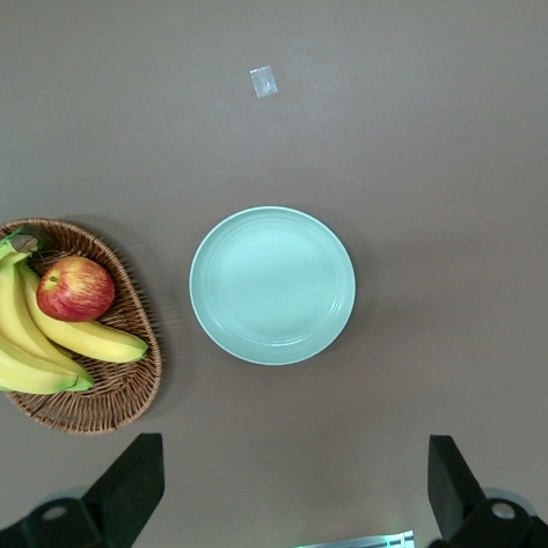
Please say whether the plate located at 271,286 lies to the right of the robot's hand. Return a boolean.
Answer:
False
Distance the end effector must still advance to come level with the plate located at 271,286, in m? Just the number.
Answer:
0.394
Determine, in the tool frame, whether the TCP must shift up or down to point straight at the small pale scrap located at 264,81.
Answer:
up
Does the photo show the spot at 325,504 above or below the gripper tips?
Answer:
Below
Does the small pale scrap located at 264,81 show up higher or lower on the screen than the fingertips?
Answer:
Higher
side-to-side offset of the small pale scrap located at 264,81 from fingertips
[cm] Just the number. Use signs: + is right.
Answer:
-5.9
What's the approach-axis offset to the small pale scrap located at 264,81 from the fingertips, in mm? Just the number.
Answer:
361
